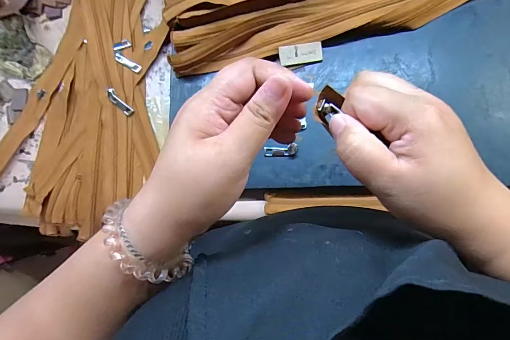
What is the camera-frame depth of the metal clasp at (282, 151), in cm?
37.8
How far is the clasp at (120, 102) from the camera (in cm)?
42.5
